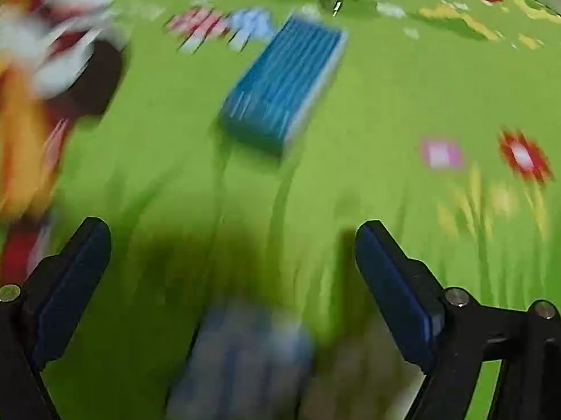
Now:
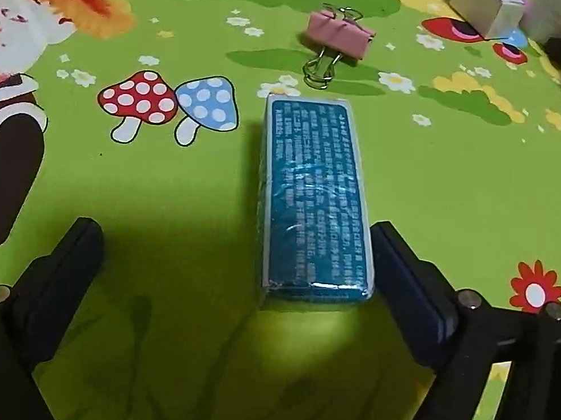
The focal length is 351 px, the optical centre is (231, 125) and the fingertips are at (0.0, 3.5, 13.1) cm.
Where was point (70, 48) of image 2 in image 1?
out of view
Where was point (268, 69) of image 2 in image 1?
[293, 2]
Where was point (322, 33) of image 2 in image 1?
out of view
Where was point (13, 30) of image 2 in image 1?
out of view
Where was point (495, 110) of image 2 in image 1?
[472, 31]
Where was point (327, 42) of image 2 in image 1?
out of view
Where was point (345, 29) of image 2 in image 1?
out of view
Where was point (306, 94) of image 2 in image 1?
[322, 17]
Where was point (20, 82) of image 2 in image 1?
[103, 13]
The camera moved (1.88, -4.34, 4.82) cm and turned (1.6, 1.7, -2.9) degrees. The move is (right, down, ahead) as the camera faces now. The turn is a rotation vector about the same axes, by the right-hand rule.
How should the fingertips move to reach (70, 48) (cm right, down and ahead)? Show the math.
Match in image 1: out of view, so can't triangulate
Estimated depth: about 16.1 cm
Right of the camera: about -8.1 cm
Down from the camera: about -3.9 cm
Offset = (right, down, depth) - fingertips = (-8.1, -3.9, 16.1) - (0.0, 3.5, 13.1) = (-8.1, -7.4, 3.0) cm
Is that point where the fingertips would close? no
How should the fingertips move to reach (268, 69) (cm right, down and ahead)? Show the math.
Match in image 1: (293, 2)
Lens distortion: too large to triangulate
Estimated depth: about 16.6 cm
Right of the camera = (x - centre x) * depth / focal length = (268 - 231) * 16.6 / 351 = 1.7 cm
Down from the camera = (y - centre y) * depth / focal length = (69 - 125) * 16.6 / 351 = -2.6 cm
Offset = (right, down, depth) - fingertips = (1.7, -2.6, 16.6) - (0.0, 3.5, 13.1) = (1.7, -6.1, 3.5) cm
Is that point where the fingertips would close? no
